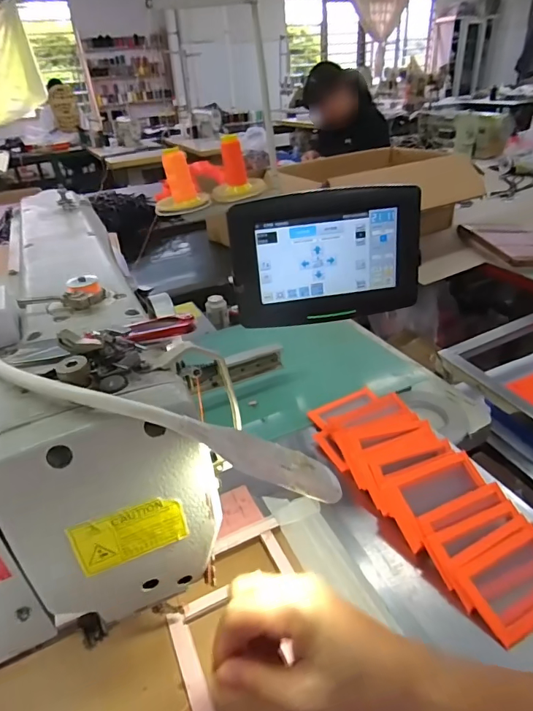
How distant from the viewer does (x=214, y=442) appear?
239mm

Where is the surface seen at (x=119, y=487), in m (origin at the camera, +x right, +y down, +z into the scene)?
(-0.080, 0.072, 0.240)

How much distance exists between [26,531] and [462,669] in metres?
0.258

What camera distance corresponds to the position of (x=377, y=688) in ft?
0.796

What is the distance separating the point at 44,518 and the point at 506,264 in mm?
1271

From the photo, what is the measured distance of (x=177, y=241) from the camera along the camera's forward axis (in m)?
1.559

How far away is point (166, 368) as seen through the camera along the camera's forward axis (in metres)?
0.270

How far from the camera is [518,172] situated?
6.057ft

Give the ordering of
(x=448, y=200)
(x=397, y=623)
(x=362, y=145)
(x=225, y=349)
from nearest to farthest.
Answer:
(x=397, y=623), (x=225, y=349), (x=448, y=200), (x=362, y=145)

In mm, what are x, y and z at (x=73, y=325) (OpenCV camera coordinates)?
(-145, -23, 333)

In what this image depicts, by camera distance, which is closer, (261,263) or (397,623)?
(397,623)

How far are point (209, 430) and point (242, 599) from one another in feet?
0.393

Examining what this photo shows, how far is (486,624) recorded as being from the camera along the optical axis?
0.371m

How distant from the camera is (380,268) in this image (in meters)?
0.489

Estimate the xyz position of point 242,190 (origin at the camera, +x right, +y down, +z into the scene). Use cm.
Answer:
(-5.3, -36.0, 96.7)

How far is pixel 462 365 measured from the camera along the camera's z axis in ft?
2.565

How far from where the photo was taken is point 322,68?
1781mm

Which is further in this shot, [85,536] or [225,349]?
[225,349]

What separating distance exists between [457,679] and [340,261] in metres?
0.366

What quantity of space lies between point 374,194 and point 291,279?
120 mm

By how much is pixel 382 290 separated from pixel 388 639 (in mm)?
346

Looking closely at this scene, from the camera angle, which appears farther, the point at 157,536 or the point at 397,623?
the point at 397,623

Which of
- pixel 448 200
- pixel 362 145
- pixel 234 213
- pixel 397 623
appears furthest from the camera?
pixel 362 145
